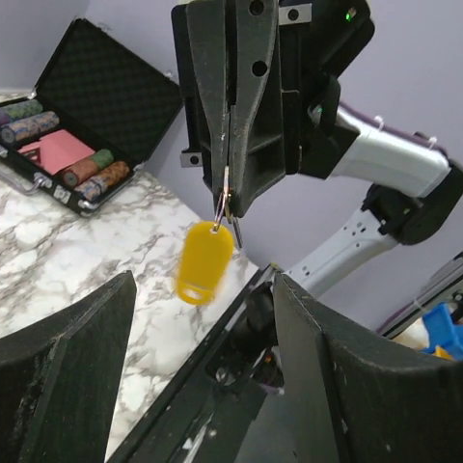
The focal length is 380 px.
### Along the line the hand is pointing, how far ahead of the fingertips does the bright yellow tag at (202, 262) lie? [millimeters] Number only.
21

